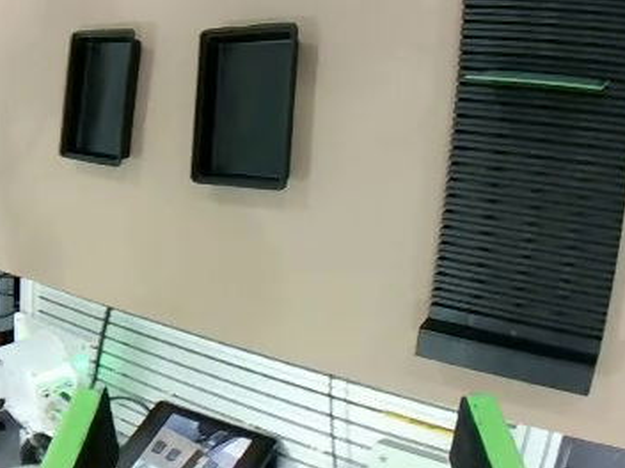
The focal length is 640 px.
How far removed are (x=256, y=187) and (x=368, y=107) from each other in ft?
0.512

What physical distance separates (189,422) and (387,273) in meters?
0.490

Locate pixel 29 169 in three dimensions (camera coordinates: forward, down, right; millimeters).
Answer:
(977, -108, -468)

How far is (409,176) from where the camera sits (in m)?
0.666

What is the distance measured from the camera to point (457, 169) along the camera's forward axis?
61.8 cm

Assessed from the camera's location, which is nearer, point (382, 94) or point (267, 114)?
point (382, 94)

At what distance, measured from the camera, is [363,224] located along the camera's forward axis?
0.697 meters

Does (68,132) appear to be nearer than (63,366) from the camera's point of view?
Yes

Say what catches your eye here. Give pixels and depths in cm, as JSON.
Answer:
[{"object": "rack", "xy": [542, 249], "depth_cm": 58.1}]

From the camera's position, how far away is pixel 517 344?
0.584 meters

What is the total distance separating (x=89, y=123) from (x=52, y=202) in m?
0.153

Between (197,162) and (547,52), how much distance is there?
1.407ft

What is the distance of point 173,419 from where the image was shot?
1.006m

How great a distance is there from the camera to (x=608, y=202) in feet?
1.795

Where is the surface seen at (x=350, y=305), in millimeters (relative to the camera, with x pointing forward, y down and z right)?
(711, 81, 43)

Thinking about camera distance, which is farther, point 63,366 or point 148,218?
point 63,366

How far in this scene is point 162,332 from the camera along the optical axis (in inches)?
40.96

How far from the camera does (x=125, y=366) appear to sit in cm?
109.4
